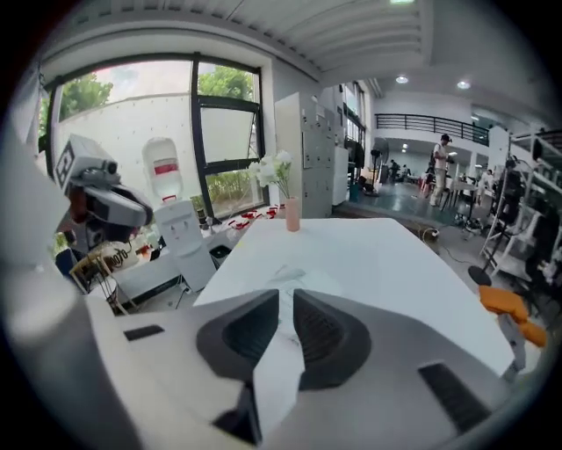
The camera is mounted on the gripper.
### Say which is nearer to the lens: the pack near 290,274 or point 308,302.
point 308,302

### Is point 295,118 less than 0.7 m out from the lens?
no

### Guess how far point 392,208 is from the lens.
around 2.23 m

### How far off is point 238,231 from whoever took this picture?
around 1.25 m

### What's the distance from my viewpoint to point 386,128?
around 4.32 m

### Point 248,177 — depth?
around 1.92 m

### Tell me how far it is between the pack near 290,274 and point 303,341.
around 0.19 m

